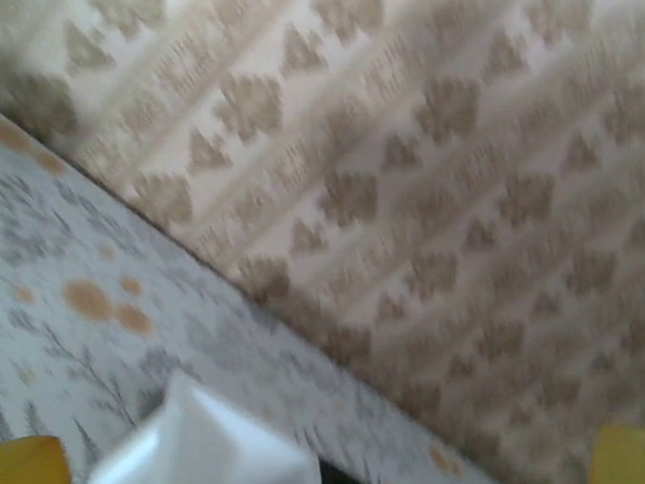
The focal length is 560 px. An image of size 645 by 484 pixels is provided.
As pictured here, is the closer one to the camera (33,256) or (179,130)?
(33,256)

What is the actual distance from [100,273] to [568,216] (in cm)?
49.3

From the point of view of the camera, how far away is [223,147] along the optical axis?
55.6cm

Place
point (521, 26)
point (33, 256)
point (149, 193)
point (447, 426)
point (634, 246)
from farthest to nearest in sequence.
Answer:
1. point (447, 426)
2. point (634, 246)
3. point (149, 193)
4. point (521, 26)
5. point (33, 256)

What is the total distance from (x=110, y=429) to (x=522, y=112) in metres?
0.471

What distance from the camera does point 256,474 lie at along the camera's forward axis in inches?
14.46

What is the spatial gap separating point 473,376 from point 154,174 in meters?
0.474

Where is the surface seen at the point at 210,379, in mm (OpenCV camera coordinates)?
(-96, 118, 474)

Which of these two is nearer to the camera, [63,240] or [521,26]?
[63,240]

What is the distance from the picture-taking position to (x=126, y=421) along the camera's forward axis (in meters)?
0.374

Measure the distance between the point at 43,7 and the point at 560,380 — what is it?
2.421 feet

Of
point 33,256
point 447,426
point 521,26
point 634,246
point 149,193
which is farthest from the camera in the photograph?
point 447,426

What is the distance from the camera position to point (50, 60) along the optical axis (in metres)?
0.504

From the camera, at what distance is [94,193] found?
53.3 cm

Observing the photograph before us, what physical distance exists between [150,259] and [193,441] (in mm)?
228

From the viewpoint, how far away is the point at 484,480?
0.785 m

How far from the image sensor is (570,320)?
2.295 ft

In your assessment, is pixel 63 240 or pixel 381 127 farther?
pixel 381 127

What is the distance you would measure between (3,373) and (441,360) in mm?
523

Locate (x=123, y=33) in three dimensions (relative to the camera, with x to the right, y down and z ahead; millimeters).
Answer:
(-179, -187, 499)

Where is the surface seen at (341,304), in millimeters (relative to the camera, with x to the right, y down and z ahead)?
(23, 74, 656)

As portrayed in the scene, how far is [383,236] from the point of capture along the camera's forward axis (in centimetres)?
61.8

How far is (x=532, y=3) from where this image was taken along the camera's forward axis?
0.514m
